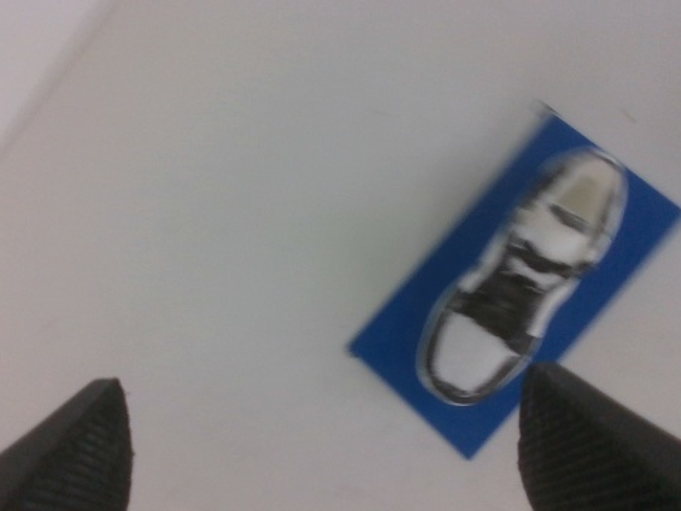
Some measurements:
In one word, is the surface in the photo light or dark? Light
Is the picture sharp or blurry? The picture is blurry and looks out of focus.
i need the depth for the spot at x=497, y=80 Roughly 415 millimetres.
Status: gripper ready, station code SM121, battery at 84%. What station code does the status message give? The station code is SM121.
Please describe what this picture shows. A blurry view of a black and white shoe on a blue rectangle, on a pale surface, with dark gripper fingers at the bottom edge.
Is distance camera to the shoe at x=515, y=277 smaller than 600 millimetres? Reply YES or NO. YES.
